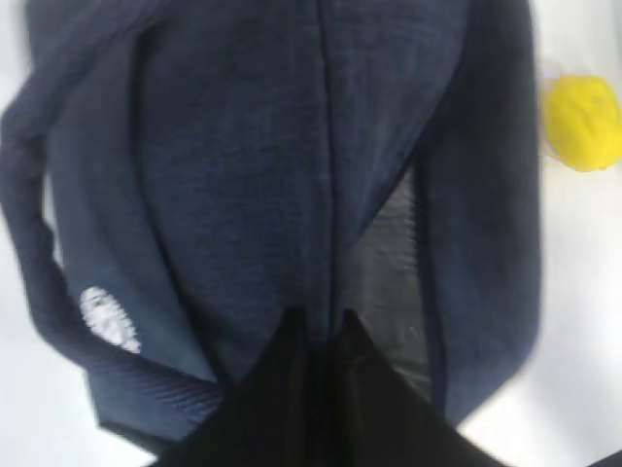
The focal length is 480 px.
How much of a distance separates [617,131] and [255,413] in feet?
1.11

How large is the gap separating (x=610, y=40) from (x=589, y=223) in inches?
5.44

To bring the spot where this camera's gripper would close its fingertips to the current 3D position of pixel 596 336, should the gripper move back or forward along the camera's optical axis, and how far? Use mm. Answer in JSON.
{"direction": "forward", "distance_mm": 235}

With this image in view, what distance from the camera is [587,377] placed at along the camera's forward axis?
354 mm

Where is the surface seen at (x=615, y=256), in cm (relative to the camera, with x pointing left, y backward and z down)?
(-22.6, -35.8, 2.9)

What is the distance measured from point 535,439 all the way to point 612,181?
0.649 ft

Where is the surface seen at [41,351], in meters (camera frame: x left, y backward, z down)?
(0.187, -0.335, 0.093)

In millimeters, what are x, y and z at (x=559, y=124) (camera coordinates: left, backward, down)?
(-171, -333, -64)

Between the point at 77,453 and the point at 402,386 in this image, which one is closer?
the point at 402,386

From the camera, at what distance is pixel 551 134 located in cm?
33.9

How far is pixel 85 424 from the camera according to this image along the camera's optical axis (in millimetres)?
335

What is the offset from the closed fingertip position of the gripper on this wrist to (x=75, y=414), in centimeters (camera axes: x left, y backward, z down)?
(16.6, -21.5, 10.2)

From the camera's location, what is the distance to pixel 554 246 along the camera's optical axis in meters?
0.35

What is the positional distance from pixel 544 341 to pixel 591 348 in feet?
0.12

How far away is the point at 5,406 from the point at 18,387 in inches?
0.62

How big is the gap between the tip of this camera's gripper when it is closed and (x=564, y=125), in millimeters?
289

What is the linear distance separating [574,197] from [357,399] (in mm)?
338

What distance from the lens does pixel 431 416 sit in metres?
0.07

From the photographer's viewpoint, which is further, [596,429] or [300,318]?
[596,429]

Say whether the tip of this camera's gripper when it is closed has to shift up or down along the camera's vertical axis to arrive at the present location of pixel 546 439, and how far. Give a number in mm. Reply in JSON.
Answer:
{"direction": "down", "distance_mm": 126}

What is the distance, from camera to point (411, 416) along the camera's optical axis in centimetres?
7.4

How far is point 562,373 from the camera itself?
1.158 ft

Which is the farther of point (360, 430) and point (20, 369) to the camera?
point (20, 369)

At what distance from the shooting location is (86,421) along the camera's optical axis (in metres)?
0.34

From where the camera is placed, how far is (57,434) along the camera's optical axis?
334mm

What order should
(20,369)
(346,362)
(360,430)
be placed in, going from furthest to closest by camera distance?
1. (20,369)
2. (346,362)
3. (360,430)

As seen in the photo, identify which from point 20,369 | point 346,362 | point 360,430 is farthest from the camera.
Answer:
point 20,369
